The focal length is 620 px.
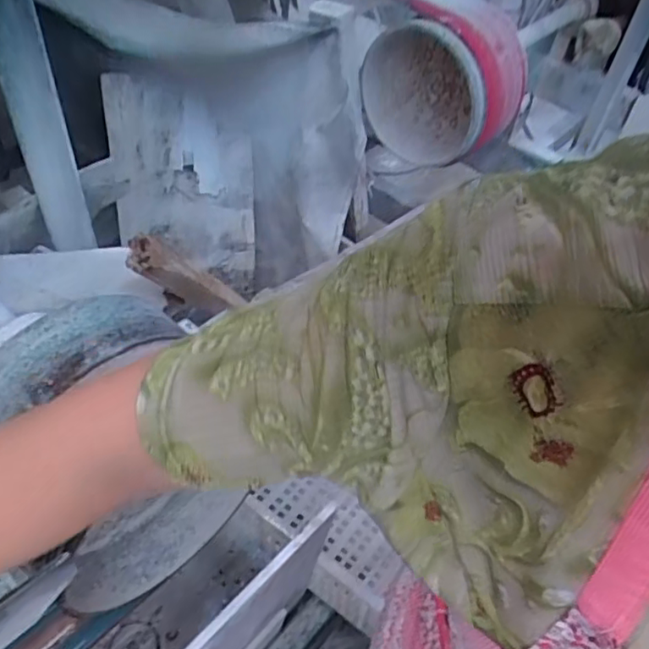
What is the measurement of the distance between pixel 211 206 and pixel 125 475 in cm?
114.9

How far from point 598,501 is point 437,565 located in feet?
0.417

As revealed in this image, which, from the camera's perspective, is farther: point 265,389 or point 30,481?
point 30,481

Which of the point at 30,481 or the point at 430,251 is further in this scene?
the point at 30,481

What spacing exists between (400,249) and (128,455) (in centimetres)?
16.8

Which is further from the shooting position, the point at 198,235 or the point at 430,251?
the point at 198,235

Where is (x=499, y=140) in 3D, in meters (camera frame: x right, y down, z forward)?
(0.398, -0.417, 1.421)

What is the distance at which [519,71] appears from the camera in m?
1.226

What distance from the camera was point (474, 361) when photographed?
215 millimetres

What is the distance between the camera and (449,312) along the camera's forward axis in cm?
20.8

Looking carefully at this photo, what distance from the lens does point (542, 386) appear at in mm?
214

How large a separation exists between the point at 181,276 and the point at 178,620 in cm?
64.2

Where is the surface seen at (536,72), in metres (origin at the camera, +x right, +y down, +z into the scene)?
(0.577, -0.684, 1.702)

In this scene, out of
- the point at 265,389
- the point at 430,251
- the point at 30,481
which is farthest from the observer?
the point at 30,481

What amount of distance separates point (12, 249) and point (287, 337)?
0.873 m

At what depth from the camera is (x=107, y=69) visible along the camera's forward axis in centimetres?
120.9

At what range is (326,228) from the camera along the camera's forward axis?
1.380m

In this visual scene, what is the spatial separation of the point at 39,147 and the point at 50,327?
16.12 inches

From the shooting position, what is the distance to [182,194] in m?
1.379

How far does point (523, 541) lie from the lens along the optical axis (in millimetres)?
263

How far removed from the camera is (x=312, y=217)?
132.6 cm

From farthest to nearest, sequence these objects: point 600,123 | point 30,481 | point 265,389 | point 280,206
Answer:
point 600,123 > point 280,206 > point 30,481 > point 265,389

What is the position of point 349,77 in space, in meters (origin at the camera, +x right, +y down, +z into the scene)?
(0.051, -0.489, 1.248)
